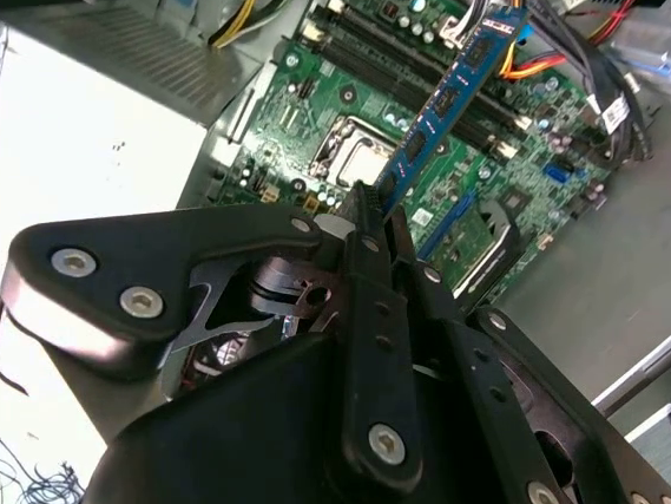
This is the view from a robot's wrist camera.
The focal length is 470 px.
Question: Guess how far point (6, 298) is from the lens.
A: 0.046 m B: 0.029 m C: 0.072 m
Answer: C

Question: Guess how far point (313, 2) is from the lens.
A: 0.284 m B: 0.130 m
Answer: A

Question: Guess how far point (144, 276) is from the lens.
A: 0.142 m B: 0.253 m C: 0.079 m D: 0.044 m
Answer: C

